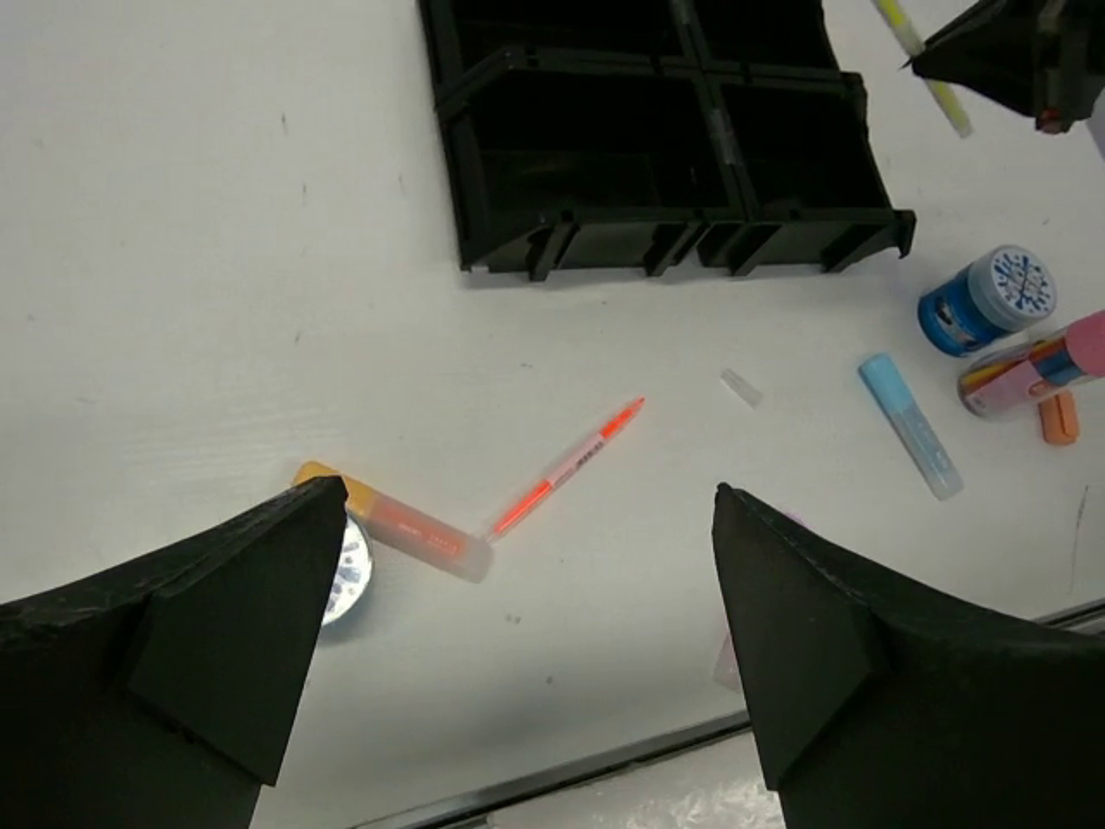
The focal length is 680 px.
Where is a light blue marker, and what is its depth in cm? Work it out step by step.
Pixel: (881, 372)
Edges: (871, 358), (952, 496)
Apparent span = √((952 − 871)² + (496 − 358)²) = 160 px
Real span ≈ 11.9 cm
Distance = focal length × real span ÷ apparent span = 680 × 11.9 ÷ 160 = 50.6 cm
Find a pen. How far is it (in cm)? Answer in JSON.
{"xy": [580, 456], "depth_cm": 43.0}
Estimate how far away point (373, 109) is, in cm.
47.2
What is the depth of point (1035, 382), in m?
0.486
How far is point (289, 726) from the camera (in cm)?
12.0
